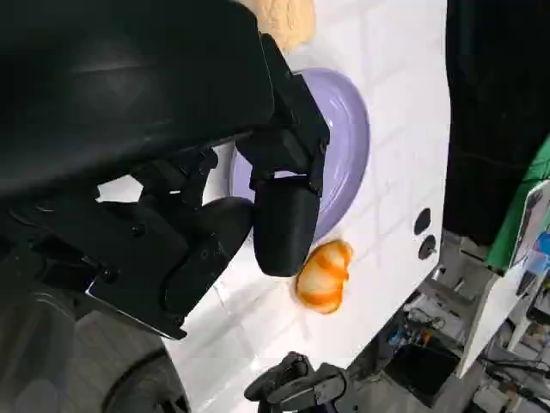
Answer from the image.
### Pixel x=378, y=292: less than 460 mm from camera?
No

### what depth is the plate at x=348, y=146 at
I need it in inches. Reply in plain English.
From the lens, the plate at x=348, y=146 is about 16.1 in away.

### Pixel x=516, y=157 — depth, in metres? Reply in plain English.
Pixel x=516, y=157 has a depth from the camera of 0.774 m.

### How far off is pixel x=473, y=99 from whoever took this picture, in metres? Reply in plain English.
Pixel x=473, y=99 has a depth from the camera of 0.780 m.

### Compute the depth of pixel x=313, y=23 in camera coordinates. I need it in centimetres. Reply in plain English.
Pixel x=313, y=23 lies at roughly 28.8 cm from the camera.

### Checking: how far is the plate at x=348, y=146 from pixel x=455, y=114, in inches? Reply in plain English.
Measured in 3D, the distance from the plate at x=348, y=146 to pixel x=455, y=114 is 22.2 in.

